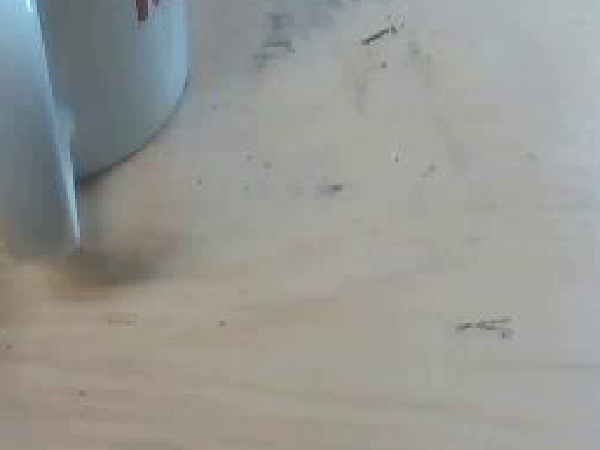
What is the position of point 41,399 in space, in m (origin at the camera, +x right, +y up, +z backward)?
(-0.058, -0.039, -0.317)

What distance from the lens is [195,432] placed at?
0.311 m

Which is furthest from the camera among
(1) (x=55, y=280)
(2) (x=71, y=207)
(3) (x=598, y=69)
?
(3) (x=598, y=69)

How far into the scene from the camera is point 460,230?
34.2 cm

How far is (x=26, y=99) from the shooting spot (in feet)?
0.909

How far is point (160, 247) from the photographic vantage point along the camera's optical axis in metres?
0.342

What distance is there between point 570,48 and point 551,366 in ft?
0.315

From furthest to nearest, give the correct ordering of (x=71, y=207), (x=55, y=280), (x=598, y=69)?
(x=598, y=69)
(x=55, y=280)
(x=71, y=207)

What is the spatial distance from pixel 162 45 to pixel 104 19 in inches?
1.18

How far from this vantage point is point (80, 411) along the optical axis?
0.315 meters

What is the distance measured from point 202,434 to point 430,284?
0.212 feet

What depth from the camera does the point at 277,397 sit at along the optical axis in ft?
1.037

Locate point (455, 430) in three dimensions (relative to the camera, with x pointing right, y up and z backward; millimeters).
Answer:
(34, -44, -310)

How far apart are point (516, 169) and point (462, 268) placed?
32 mm

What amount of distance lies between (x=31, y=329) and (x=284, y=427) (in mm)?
65

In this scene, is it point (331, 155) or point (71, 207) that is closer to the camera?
point (71, 207)

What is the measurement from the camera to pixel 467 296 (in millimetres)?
331

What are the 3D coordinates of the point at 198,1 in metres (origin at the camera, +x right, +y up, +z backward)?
(-0.028, 0.060, -0.393)

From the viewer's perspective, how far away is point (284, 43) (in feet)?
1.252

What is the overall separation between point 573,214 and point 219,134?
89mm

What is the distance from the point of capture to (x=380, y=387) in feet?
1.039
